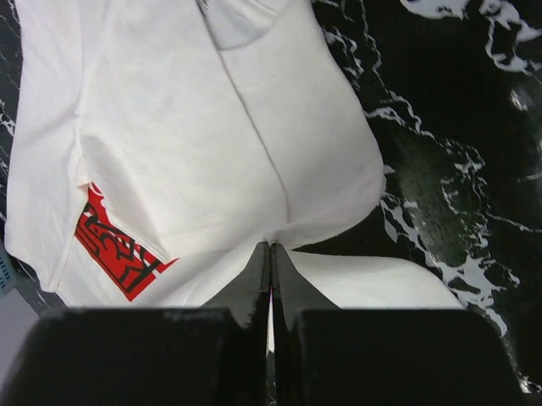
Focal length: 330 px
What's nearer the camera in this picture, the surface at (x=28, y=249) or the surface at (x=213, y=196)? The surface at (x=213, y=196).
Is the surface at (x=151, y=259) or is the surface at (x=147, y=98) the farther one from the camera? The surface at (x=151, y=259).
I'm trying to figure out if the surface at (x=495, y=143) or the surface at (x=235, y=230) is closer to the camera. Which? The surface at (x=495, y=143).
